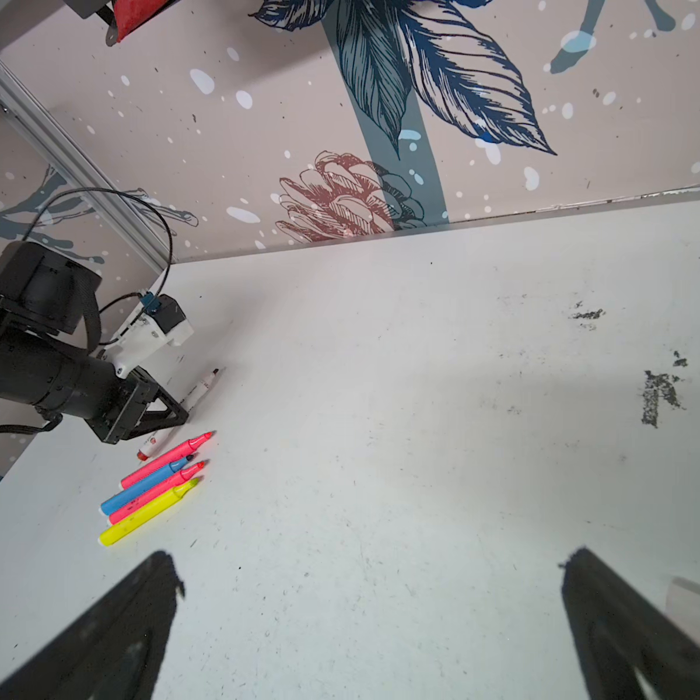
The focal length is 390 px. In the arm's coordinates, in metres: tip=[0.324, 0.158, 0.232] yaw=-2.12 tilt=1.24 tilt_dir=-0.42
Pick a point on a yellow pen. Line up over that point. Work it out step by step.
Yellow pen: pixel (169, 497)
Where the gripper would land: (494, 669)
Error right in the picture ≈ -0.314 m
Error up in the picture ≈ 0.150 m
Picture right, in the arm's axes = (cos(yaw), sin(yaw)) = (cos(-2.12), sin(-2.12)) = (-0.522, -0.853)
Picture up, in the arm's axes = (-sin(yaw), cos(yaw)) = (0.853, -0.522)
Move = error right × picture right + error up × picture up = -0.314 × (-0.522, -0.853) + 0.150 × (0.853, -0.522) = (0.292, 0.190) m
New position = tip + move = (0.324, 0.158) + (0.292, 0.190) = (0.616, 0.348) m
Length of the move = √(0.292² + 0.190²) = 0.348 m
Lined up before the move (within 0.02 m)? 0.348 ≥ 0.02, so no
